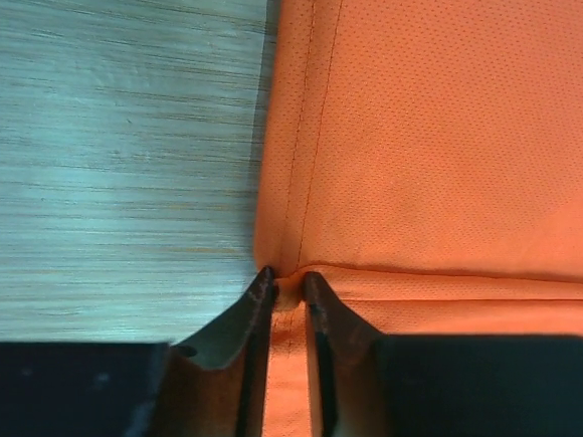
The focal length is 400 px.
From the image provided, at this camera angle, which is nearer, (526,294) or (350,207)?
(350,207)

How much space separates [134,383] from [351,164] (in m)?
0.11

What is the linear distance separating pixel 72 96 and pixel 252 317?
0.08 m

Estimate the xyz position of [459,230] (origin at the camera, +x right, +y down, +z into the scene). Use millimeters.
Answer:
(67, 5, 155)

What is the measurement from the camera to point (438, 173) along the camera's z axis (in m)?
0.14

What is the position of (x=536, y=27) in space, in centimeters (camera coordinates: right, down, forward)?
(7.6, -5.9, 12.1)

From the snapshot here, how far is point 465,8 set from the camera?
115mm

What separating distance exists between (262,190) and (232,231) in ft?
0.07

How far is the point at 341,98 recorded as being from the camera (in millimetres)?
123

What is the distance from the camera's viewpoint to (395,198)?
5.62 inches

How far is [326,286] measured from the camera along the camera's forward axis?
125 millimetres

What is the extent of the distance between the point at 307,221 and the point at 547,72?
3.72 inches

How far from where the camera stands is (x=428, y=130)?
0.436 ft

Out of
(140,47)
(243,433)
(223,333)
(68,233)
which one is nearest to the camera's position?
(243,433)

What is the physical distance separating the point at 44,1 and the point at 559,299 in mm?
226

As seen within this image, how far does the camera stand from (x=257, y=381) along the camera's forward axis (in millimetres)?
82

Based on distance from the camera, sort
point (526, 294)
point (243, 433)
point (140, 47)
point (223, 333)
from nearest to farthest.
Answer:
1. point (243, 433)
2. point (223, 333)
3. point (140, 47)
4. point (526, 294)

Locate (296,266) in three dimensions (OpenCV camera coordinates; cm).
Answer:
(0.2, 1.8, 14.8)

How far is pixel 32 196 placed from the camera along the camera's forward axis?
0.12m

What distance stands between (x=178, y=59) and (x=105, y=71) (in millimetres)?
20

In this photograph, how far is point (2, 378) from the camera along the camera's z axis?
0.03 meters

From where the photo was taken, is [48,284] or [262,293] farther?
[48,284]

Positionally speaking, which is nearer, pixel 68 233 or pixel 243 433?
pixel 243 433
